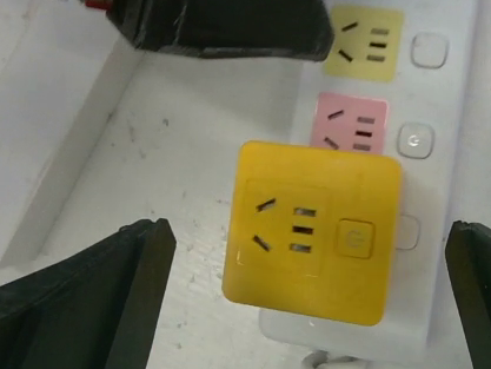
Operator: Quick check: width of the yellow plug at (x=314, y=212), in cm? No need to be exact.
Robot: About 6 centimeters
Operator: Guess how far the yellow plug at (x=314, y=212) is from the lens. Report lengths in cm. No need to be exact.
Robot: About 18 centimeters
